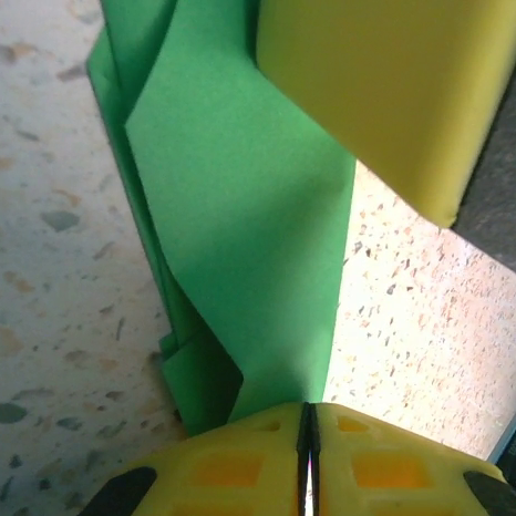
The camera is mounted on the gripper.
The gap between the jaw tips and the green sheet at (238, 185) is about 2.1 in.
